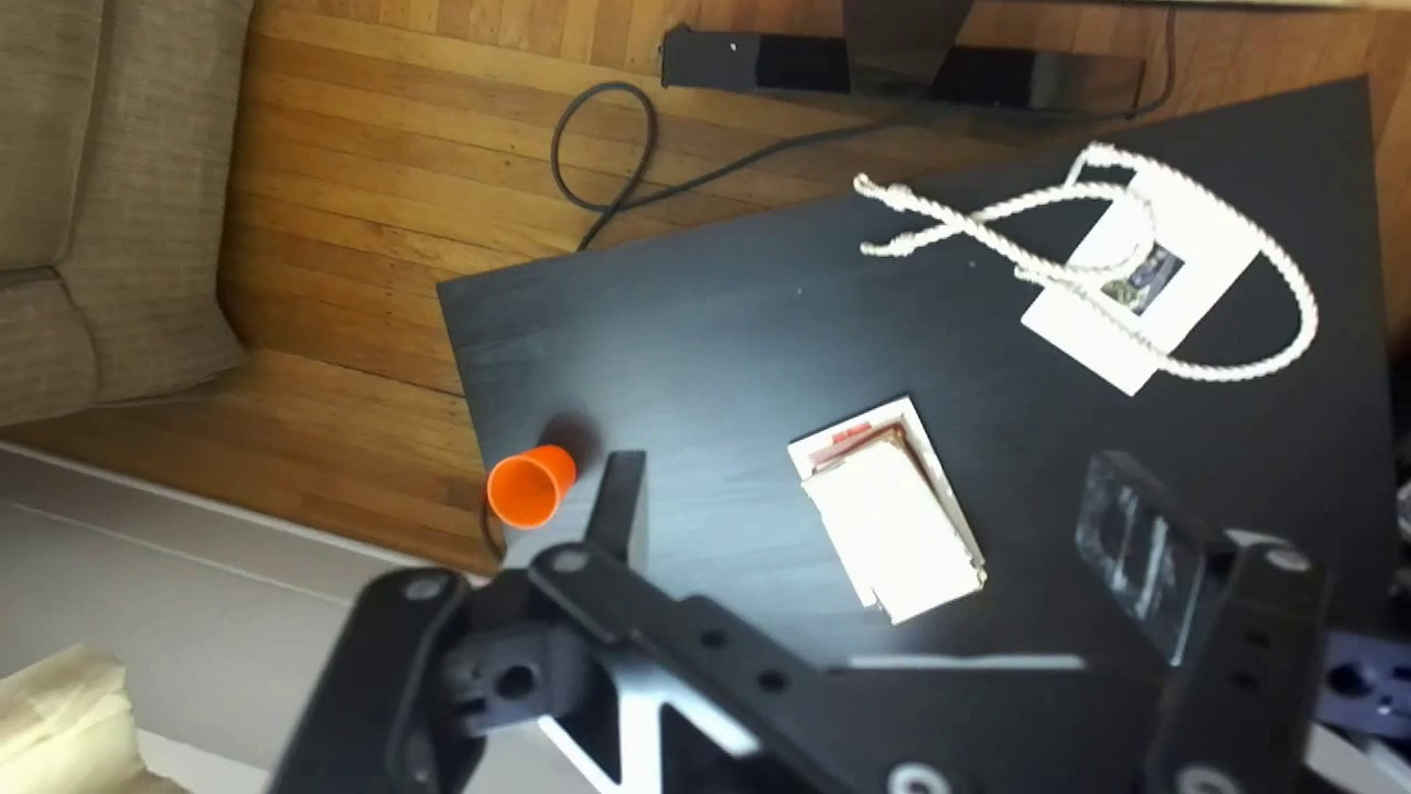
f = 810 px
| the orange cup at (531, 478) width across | 9.4cm |
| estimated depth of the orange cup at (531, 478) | 88.4cm |
